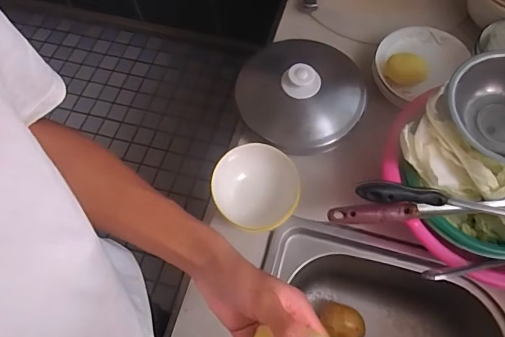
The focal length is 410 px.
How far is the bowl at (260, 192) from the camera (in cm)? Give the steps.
Opposite edges: (210, 187), (300, 187)
Actual size ≈ 13.9 cm
Apparent size = 300 - 210 = 90 px
Depth = focal length · actual size / apparent size = 410 · 13.9 / 90 = 63.3 cm
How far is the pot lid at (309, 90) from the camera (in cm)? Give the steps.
Opposite edges: (234, 96), (366, 96)
Actual size ≈ 23.3 cm
Apparent size = 366 - 234 = 132 px
Depth = focal length · actual size / apparent size = 410 · 23.3 / 132 = 72.4 cm
